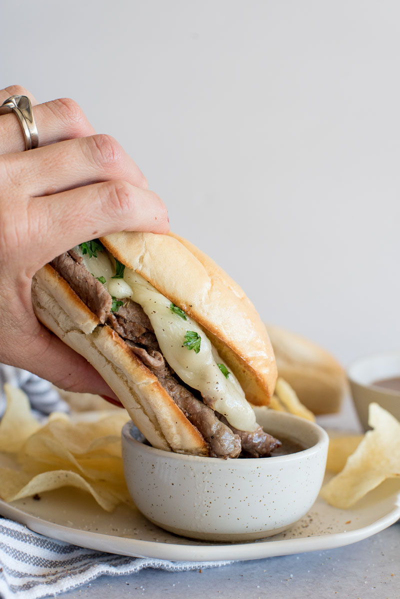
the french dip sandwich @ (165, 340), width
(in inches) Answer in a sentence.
From the image, the width of the french dip sandwich @ (165, 340) is estimated at 2.5 inches.
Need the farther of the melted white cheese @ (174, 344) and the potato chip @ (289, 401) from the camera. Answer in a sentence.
Given the melted white cheese @ (174, 344) and the potato chip @ (289, 401), the farther one from the lens is the potato chip.
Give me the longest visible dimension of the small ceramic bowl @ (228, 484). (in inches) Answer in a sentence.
The span of the small ceramic bowl @ (228, 484) along its longest direction is 3.0 inches.
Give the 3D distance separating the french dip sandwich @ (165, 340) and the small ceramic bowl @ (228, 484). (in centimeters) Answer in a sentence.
The french dip sandwich @ (165, 340) and the small ceramic bowl @ (228, 484) sit about 6.1 centimeters from each other.
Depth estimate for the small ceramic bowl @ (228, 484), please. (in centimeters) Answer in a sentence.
Seen from the camera, the small ceramic bowl @ (228, 484) lies at a depth of 33.6 centimeters.
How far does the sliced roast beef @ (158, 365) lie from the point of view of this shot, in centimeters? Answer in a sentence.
The distance from the camera to the sliced roast beef @ (158, 365) is 33.6 centimeters.
